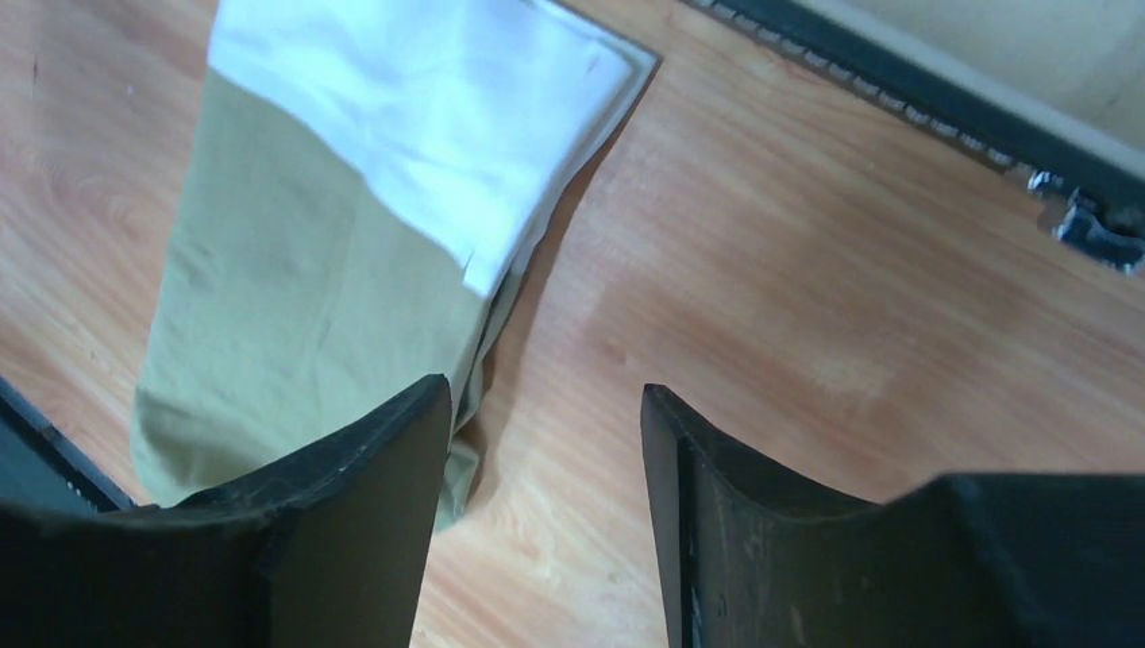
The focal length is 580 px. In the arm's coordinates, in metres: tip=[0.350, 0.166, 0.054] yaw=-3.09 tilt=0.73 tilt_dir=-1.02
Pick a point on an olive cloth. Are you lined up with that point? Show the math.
Olive cloth: pixel (388, 155)
Spot straight below the gripper: (597, 348)
Gap right in the image ~ -0.072 m
Gap up in the image ~ 0.060 m
Image right, in the arm's axes = (cos(yaw), sin(yaw)) = (cos(-3.09), sin(-3.09)) = (-0.999, -0.052)
Image up, in the arm's axes = (-sin(yaw), cos(yaw)) = (0.052, -0.999)
Move = gap right * image right + gap up * image up = -0.072 * (-0.999, -0.052) + 0.060 * (0.052, -0.999) = (0.075, -0.056) m
New position = tip + move = (0.350, 0.166) + (0.075, -0.056) = (0.425, 0.110) m
Length of the move = sqrt(0.075**2 + (-0.056)**2) = 0.094 m
Lined up (within 0.02 m)? 0.094 >= 0.02, so no
